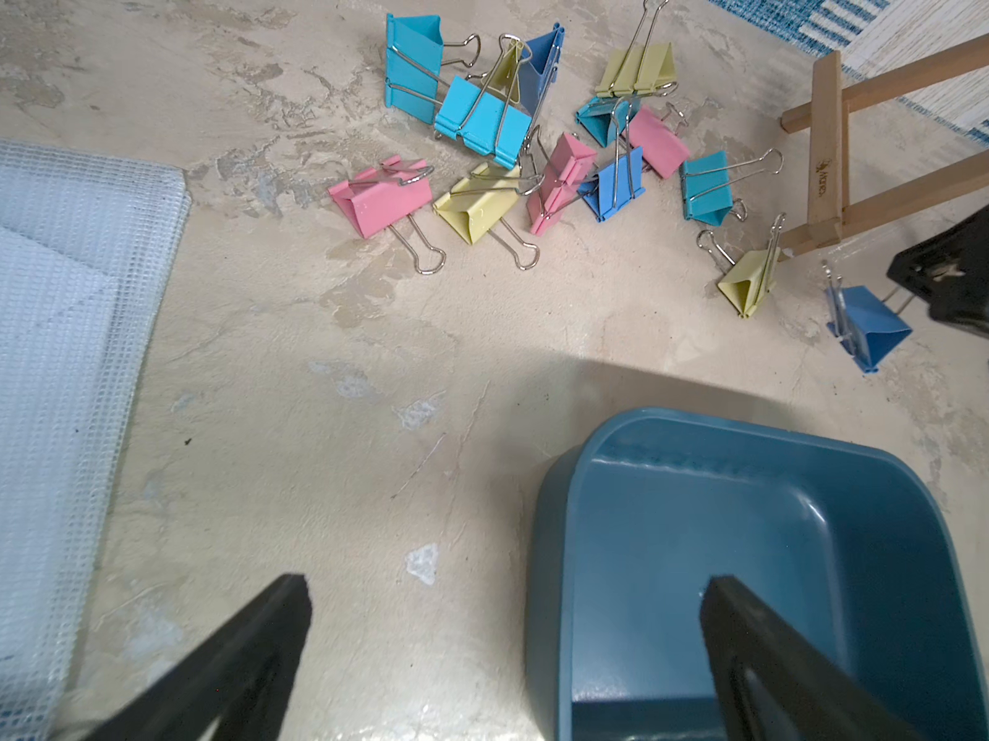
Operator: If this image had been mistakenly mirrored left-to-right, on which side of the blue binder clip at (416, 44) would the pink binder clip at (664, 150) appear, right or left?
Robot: Left.
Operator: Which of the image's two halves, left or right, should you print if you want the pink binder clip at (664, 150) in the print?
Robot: Right.
